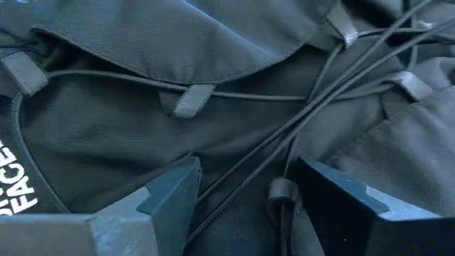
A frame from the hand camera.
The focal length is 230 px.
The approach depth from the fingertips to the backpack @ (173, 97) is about 0.9 cm.
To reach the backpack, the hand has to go left.
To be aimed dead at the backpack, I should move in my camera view up.
